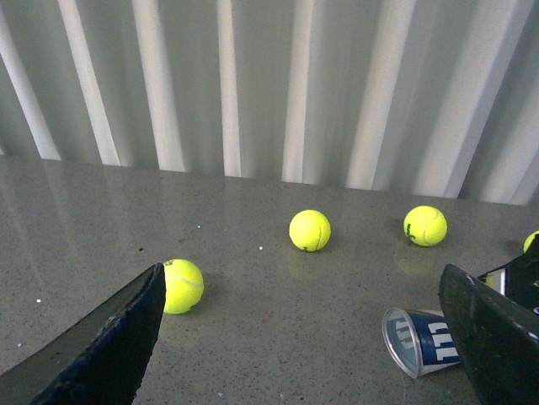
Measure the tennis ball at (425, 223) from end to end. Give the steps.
Real size ~ 6.7 cm
Edge pixels: (425, 206), (425, 245)
Size in the image = 245 - 206 = 39 px
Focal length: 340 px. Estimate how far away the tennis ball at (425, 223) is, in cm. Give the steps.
Distance from the camera = focal length * real size / size in the image = 340 * 6.7 / 39 = 58.4 cm
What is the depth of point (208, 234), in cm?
57.9
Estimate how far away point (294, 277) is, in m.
0.501
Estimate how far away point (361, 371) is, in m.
0.374
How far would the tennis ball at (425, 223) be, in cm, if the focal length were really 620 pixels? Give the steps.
Distance from the camera = focal length * real size / size in the image = 620 * 6.7 / 39 = 106.5 cm
